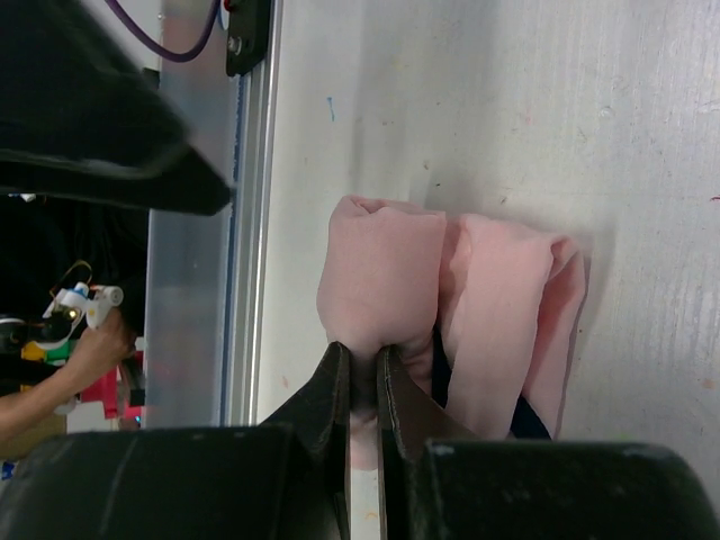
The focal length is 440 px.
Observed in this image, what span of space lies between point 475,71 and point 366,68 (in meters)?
0.074

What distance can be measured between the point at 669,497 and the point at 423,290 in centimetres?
9.9

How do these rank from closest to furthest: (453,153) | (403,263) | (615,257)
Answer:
(615,257) → (403,263) → (453,153)

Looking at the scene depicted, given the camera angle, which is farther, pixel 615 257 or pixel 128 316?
pixel 128 316

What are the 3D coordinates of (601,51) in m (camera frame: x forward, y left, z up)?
(0.108, -0.057, 0.056)

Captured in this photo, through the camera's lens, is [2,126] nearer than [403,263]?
Yes

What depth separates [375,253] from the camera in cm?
12.9

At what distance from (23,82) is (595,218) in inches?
4.72

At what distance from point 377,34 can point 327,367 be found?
0.149m

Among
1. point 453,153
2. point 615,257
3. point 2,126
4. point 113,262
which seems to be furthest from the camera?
point 113,262

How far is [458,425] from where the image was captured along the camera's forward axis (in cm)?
8.8

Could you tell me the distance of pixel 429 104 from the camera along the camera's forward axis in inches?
6.42

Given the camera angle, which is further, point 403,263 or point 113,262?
point 113,262

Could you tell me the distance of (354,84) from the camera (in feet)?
0.686

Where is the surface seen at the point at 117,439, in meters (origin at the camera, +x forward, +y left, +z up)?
(0.033, 0.019, -0.012)

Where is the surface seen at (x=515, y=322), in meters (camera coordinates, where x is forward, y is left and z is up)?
(0.110, -0.036, -0.011)

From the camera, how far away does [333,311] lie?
0.138 metres

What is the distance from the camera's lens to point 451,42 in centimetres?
15.4

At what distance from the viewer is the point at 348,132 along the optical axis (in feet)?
0.699

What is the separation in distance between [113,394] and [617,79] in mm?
1156

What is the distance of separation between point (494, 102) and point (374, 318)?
7.7 centimetres

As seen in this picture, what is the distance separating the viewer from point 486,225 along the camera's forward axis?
121 mm

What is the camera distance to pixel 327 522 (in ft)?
0.241
